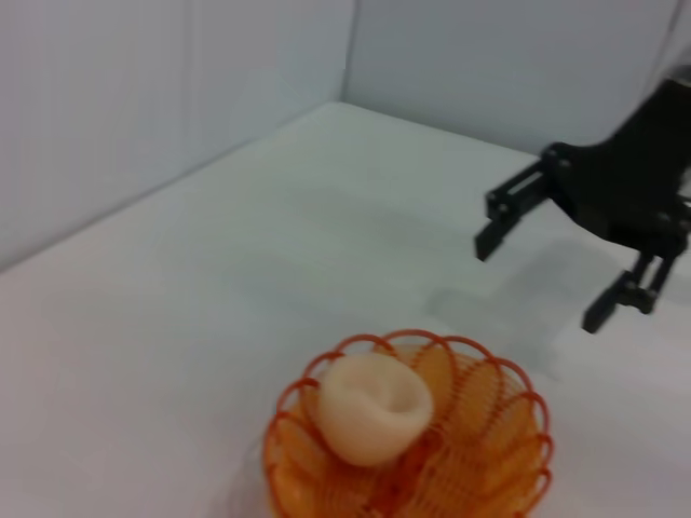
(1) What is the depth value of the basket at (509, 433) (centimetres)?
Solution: Around 36.5 centimetres
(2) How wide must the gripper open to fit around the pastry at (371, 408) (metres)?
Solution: Around 0.057 metres
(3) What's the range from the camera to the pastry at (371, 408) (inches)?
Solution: Around 13.0 inches
